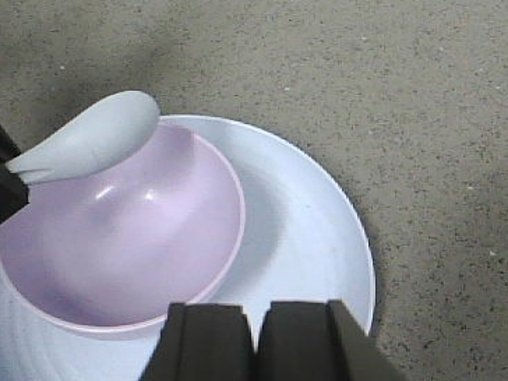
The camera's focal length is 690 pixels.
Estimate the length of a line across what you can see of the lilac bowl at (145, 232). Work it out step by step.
True span ≈ 12.5 cm
Edges: (17, 295), (240, 187)
Span in the image = √((240 − 17)² + (295 − 187)²) = 248 px
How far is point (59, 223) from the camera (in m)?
0.40
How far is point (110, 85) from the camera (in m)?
0.50
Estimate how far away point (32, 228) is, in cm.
38.0
